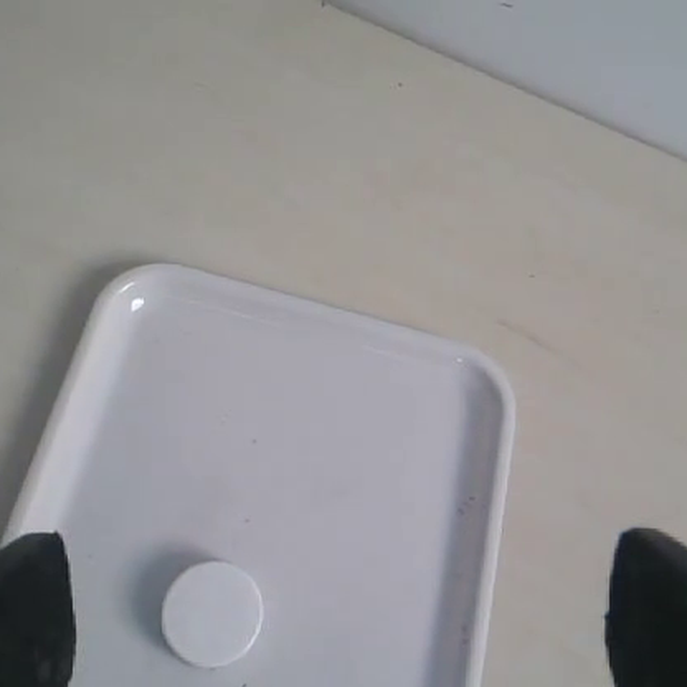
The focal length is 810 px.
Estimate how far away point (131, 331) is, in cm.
35.7
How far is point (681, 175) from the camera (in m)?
0.440
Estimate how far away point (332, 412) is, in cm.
35.9
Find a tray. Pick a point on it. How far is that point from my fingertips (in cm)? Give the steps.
Where the fingertips would meet: at (345, 593), depth ≈ 12.0 cm
Tray: at (352, 496), depth ≈ 34.8 cm
Ahead = object depth - fingertip depth = 34.8 - 12.0 = 22.8 cm
Right of the fingertips ≈ 0.6 cm
Down from the fingertips ≈ 2.3 cm
Straight-line distance = sqrt(ahead^2 + right^2 + down^2) = sqrt(22.8^2 + 0.6^2 + 2.3^2) = 22.9 cm
